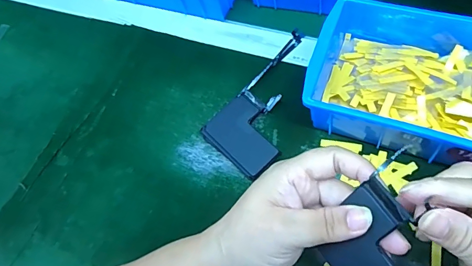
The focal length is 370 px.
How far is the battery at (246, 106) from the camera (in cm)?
39.9
